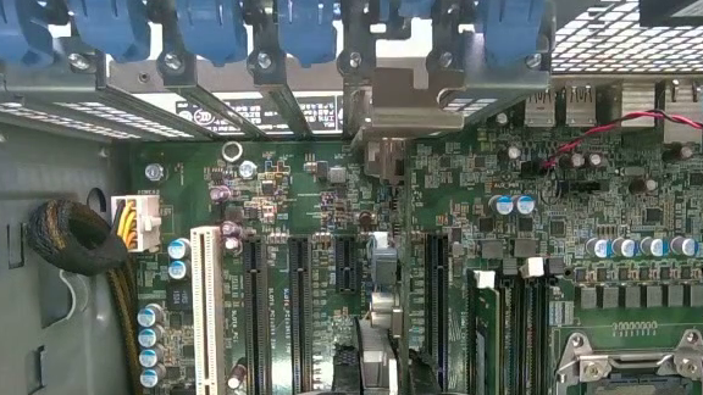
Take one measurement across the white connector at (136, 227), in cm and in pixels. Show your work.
Real span ≈ 2.3 cm
Edge pixels: (136, 195), (136, 251)
Span in pixels = 251 - 195 = 56 px
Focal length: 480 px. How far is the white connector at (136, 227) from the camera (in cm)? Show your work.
Distance = focal length × real span / span in pixels = 480 × 2.3 / 56 = 19.7 cm
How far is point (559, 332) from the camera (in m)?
0.223
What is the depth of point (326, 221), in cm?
21.8
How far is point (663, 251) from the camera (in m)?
0.222
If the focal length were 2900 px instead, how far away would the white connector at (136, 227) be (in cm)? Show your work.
Distance = focal length × real span / span in pixels = 2900 × 2.3 / 56 = 119.1 cm
